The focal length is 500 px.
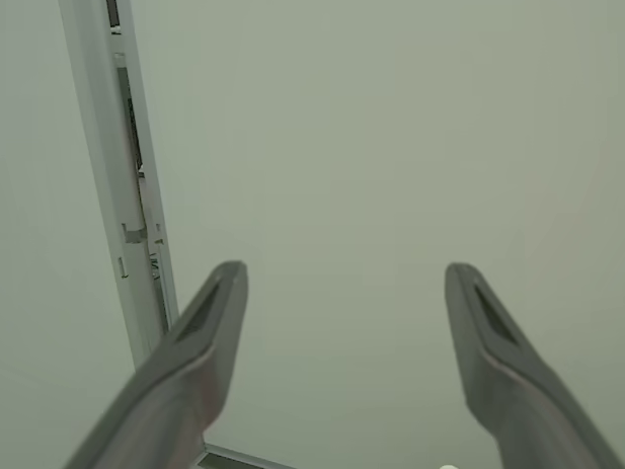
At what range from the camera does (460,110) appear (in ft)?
1.85

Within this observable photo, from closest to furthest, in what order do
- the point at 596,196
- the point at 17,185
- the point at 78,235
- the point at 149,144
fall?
the point at 596,196 < the point at 17,185 < the point at 78,235 < the point at 149,144

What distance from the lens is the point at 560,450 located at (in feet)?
0.21

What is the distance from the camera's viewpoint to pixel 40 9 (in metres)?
0.60

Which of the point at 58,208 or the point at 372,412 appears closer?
the point at 58,208

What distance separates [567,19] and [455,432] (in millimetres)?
531

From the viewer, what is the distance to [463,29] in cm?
54.0

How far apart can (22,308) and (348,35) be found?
0.52 metres

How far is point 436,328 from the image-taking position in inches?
25.47

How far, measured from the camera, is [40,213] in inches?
24.81

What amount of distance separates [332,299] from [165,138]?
0.35m

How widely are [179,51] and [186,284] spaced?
356mm

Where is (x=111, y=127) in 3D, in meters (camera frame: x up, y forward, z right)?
(0.150, 0.701, -0.279)

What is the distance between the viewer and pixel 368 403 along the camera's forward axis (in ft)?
2.38

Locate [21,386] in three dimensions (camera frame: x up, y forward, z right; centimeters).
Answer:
(-19.2, 62.3, -36.7)

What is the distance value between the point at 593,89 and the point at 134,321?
27.26 inches

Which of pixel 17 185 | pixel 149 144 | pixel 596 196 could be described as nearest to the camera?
pixel 596 196

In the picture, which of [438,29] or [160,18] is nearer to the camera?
[438,29]

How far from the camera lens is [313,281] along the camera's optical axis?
0.71m

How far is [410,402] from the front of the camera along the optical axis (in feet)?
2.27

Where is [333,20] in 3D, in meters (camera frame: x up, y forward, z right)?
(0.255, 0.596, 0.026)

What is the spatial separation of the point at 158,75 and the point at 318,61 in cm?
25.8

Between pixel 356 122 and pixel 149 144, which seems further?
pixel 149 144
